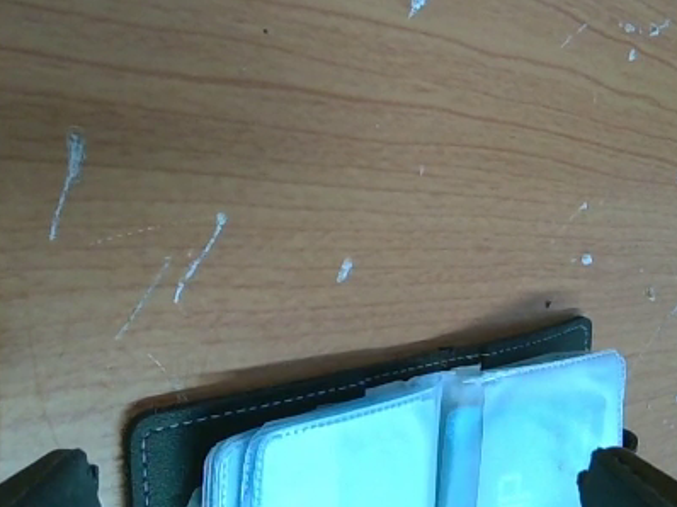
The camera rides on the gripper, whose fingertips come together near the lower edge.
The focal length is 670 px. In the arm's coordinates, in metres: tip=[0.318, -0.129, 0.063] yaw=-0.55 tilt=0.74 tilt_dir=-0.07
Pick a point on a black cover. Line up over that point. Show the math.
Black cover: pixel (170, 441)
Going straight down, the gripper lands at: (184, 400)
Error right in the picture ≈ -0.003 m
Error up in the picture ≈ -0.008 m
Picture right, in the arm's axes = (cos(yaw), sin(yaw)) = (cos(-0.55), sin(-0.55)) = (0.853, -0.523)
Picture up, in the arm's axes = (-sin(yaw), cos(yaw)) = (0.523, 0.853)
Move = error right × picture right + error up × picture up = -0.003 × (0.853, -0.523) + (-0.008) × (0.523, 0.853) = (-0.007, -0.005) m
Target = tip + move = (0.318, -0.129) + (-0.007, -0.005) = (0.311, -0.134) m
Length of the move = √((-0.007)² + (-0.005)²) = 0.009 m
Lined up before moving (within 0.02 m)? 0.009 < 0.02, so yes
